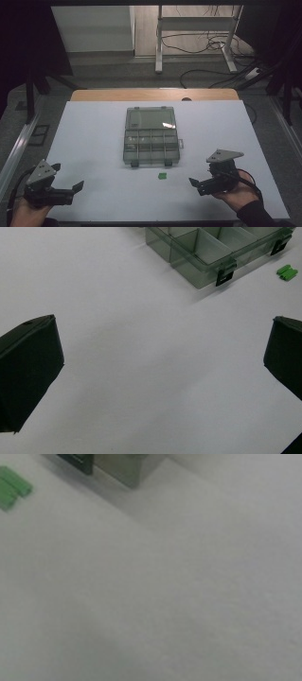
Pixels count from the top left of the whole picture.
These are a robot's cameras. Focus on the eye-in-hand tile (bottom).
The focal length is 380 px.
| line length the surface at [301, 594] to the surface at [215, 514] (centimeters) | 6.0 |
| lens-to-surface at [301, 594] distance (centimeters) | 20.4 |
| depth reading for the surface at [107, 619] (centimeters) | 18.8 |
| direct distance the surface at [250, 671]–the surface at [16, 538] (centimeters) | 13.4 |
| depth at the surface at [105, 589] (centimeters) | 19.4 |
